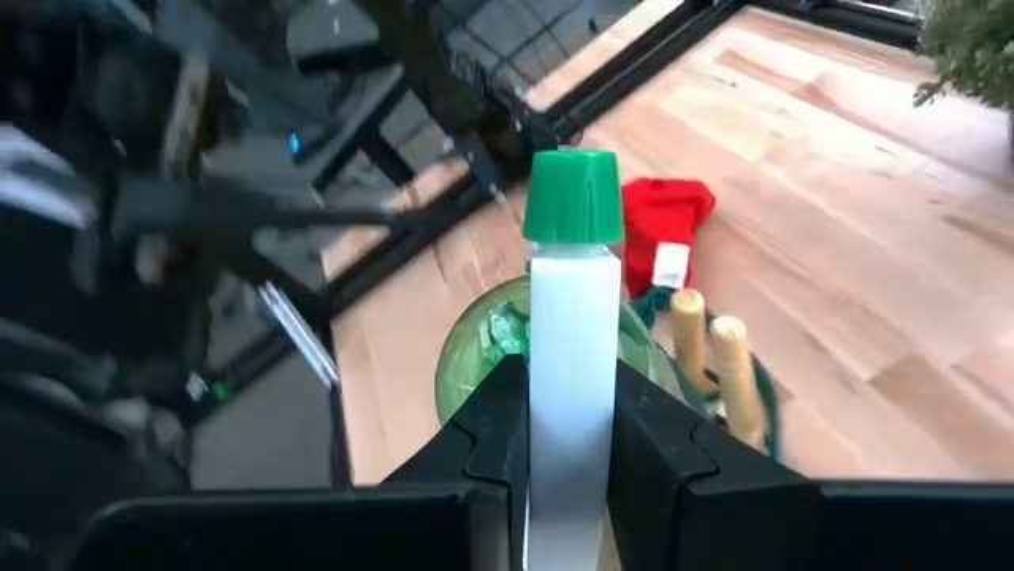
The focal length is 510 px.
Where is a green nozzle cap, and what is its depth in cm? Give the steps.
Location: (571, 199)
Edges: (573, 149), (573, 245)
Apparent size = 245 - 149 = 96 px
Physical size: about 1.4 cm
Distance = focal length * physical size / apparent size = 510 * 1.4 / 96 = 7.4 cm
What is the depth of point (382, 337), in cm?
67.9
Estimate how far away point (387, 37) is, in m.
0.555
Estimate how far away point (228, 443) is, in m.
2.243
